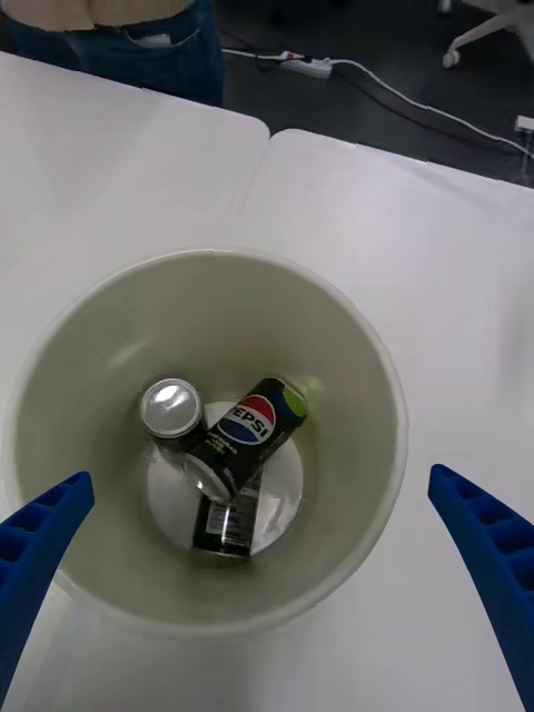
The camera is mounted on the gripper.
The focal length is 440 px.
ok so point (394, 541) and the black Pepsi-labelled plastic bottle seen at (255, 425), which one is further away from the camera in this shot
point (394, 541)
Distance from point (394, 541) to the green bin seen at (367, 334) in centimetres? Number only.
26.4
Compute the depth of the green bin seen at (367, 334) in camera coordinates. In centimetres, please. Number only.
24.9
